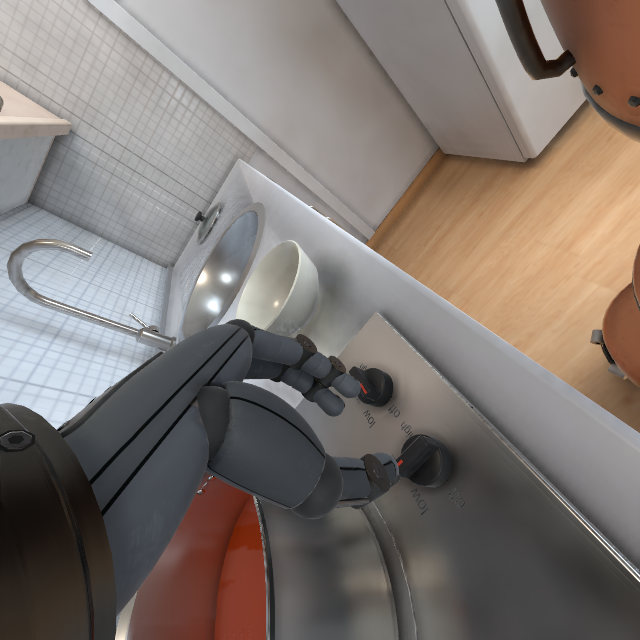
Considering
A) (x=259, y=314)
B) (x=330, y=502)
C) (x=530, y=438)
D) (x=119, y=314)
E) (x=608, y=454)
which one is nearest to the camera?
(x=330, y=502)

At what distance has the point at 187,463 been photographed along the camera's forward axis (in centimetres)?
6.3

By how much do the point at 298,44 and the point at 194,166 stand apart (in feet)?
2.086

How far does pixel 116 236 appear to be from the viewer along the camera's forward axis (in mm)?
1321

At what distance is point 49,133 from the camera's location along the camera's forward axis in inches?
37.25

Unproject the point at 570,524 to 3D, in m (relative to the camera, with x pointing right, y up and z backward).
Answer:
(0.115, -0.094, -0.139)

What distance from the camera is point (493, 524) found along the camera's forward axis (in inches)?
6.27

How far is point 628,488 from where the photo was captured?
5.30 inches

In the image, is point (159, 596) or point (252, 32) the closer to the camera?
point (159, 596)

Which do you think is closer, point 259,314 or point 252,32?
point 259,314

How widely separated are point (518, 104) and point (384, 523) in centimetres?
135.9

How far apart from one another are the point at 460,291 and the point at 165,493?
1.349 metres

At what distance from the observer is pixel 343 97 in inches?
53.04

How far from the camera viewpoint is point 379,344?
0.883 ft

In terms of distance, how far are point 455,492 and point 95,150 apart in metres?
1.547

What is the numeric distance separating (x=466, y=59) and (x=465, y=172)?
1.919 ft

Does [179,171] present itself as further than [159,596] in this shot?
Yes

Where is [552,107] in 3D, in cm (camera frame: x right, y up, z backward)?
(83.2, 76.0, -107.9)

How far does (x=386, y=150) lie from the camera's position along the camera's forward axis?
5.026ft

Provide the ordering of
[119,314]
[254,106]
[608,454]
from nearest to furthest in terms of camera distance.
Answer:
[608,454]
[119,314]
[254,106]

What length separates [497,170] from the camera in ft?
4.447

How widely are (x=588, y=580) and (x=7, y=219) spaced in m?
1.513

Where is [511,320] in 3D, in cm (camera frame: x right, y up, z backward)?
(66.9, -0.2, -105.4)
